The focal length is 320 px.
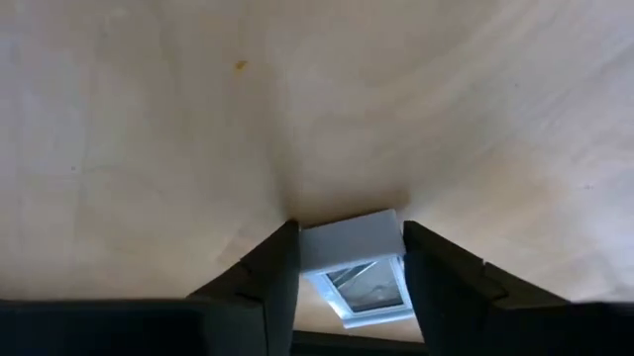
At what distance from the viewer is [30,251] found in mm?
108

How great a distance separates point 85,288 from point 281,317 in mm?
107

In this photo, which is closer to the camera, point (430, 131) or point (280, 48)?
point (280, 48)

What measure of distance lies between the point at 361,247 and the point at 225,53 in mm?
69

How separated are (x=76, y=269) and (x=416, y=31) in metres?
0.141

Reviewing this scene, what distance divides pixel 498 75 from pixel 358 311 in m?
0.102

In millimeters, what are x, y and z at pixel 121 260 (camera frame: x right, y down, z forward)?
(-74, 30, 119)

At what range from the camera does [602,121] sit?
88 millimetres

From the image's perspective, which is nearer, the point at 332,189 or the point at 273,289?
the point at 273,289

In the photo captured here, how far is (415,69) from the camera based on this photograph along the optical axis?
0.227 ft

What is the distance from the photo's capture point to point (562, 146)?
0.095 metres

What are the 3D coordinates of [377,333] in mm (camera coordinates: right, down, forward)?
(41, 105, 218)

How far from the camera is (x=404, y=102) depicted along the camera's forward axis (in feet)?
0.249

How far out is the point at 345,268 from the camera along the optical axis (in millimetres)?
103

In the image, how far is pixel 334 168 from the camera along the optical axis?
0.092 meters

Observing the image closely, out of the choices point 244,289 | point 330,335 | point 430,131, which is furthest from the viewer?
point 330,335

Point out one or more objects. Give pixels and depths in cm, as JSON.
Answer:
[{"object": "small white block", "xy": [349, 237], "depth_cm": 10.4}]

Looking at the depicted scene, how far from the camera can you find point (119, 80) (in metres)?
0.064
